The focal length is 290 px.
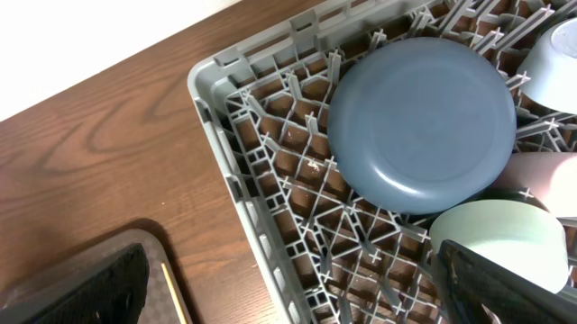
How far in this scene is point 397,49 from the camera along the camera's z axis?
0.298m

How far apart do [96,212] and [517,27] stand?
0.614 metres

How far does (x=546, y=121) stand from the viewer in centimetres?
34.4

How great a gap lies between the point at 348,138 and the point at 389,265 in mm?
178

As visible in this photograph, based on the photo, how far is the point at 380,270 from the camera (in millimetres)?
365

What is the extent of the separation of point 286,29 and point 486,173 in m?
0.259

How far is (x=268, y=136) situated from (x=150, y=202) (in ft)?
0.664

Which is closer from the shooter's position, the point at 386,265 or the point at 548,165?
the point at 548,165

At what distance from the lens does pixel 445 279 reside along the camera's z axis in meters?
0.085

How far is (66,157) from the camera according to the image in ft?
1.497

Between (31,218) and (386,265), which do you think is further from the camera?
(31,218)

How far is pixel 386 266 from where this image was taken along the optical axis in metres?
0.363

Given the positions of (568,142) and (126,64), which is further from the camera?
(126,64)

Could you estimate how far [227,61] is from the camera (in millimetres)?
347

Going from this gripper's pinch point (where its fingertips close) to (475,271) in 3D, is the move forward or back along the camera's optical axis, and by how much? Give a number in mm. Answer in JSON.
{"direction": "back", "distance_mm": 23}

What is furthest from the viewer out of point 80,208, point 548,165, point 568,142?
point 80,208

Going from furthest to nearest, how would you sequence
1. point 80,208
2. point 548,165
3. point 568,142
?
point 80,208, point 568,142, point 548,165

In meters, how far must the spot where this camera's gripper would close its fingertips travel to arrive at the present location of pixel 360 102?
0.236

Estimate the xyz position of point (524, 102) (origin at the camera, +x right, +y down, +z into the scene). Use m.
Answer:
(0.295, -0.073, 0.358)

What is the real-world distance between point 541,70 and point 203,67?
0.364 m

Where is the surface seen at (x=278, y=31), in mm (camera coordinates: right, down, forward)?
(-9, -146, 328)

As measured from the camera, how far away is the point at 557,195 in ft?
0.887

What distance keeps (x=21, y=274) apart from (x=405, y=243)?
56.3cm

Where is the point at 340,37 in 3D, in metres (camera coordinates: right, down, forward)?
(0.072, -0.164, 0.387)

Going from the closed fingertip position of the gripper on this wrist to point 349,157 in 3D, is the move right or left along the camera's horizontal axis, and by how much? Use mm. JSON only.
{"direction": "right", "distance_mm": 66}

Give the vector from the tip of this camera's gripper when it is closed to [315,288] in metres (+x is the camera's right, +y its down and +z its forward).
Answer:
(0.037, 0.127, 0.275)

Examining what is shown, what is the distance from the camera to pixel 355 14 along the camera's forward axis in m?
0.357
